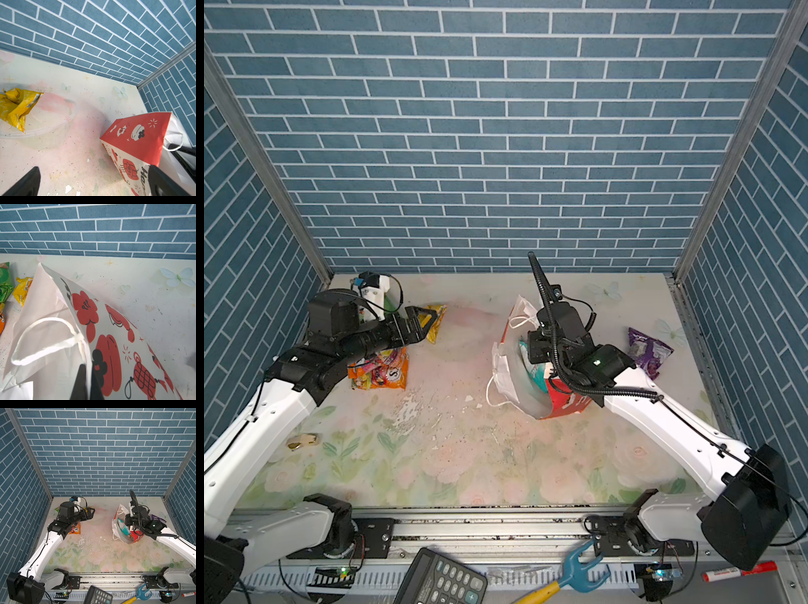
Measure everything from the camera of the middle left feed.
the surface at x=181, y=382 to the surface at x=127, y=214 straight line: 47.0 centimeters
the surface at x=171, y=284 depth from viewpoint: 41.8 centimeters
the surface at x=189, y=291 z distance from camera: 40.3 centimeters
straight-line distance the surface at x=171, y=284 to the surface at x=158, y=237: 16.7 centimeters
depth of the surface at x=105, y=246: 48.2 centimeters
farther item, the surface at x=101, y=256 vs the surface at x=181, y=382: the surface at x=101, y=256
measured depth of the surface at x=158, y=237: 43.6 centimeters
